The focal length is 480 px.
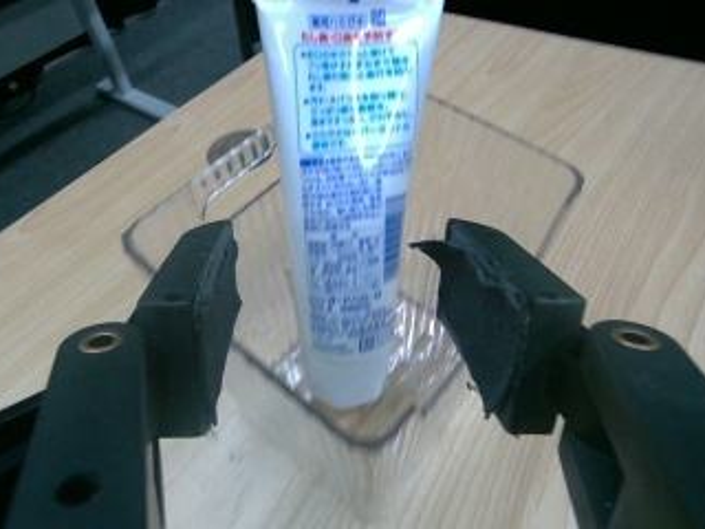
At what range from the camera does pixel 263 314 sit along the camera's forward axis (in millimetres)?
221

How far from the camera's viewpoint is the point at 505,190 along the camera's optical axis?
172 mm

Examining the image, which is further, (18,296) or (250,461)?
(18,296)

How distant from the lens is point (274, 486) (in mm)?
195

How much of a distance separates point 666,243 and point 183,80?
68.20 inches

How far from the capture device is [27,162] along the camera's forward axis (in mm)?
1408

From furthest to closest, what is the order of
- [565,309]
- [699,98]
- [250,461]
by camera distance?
[699,98]
[250,461]
[565,309]

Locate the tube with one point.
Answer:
(351,208)

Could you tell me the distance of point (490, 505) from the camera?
190 mm

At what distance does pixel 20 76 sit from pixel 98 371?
6.847 ft

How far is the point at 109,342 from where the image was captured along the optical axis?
0.229 feet

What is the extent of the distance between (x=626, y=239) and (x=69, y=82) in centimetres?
199.2

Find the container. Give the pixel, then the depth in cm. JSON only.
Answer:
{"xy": [501, 166], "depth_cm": 16.6}

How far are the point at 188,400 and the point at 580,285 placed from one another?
225mm

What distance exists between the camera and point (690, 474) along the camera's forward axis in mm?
52

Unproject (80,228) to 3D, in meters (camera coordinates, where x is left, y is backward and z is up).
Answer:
(0.179, -0.298, 0.024)

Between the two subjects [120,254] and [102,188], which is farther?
[102,188]

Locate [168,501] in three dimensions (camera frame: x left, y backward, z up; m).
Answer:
(0.077, -0.192, -0.099)

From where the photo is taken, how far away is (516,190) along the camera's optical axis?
168mm
